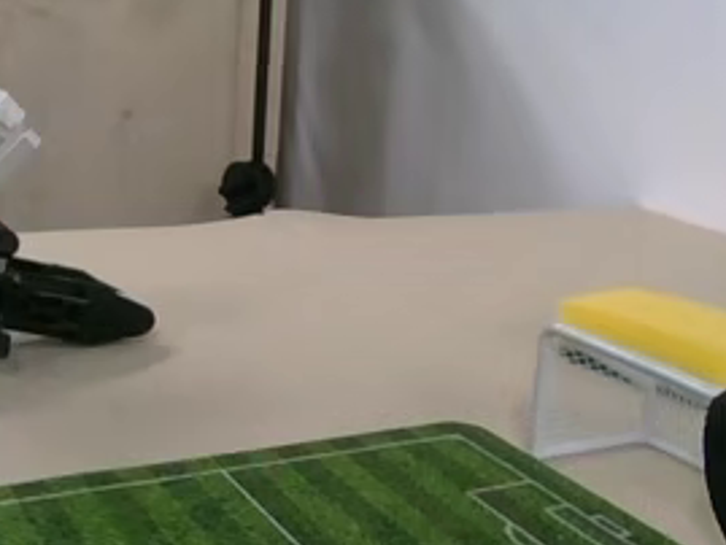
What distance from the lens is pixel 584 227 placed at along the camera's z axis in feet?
2.920

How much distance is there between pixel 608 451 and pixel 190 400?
0.568 ft

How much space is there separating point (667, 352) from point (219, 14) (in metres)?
0.875

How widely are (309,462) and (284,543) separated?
63 millimetres

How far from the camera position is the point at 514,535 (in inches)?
13.53

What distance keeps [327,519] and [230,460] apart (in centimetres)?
5.7

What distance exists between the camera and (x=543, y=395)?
1.338 feet

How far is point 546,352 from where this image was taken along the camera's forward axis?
41.5cm

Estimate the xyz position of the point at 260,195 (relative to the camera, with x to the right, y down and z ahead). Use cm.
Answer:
(-12.3, -9.1, 128.1)

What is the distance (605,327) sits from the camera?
0.519m

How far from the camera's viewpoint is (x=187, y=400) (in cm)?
44.5

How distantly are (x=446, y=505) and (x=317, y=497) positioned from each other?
0.146 feet

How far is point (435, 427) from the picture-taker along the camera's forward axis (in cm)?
43.2

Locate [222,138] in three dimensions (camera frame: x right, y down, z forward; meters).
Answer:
(-0.168, -0.158, 1.278)

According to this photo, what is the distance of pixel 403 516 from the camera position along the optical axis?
0.351 m

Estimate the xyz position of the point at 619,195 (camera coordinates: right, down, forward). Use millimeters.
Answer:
(243, -72, 1036)

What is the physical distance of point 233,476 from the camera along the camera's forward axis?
1.222ft
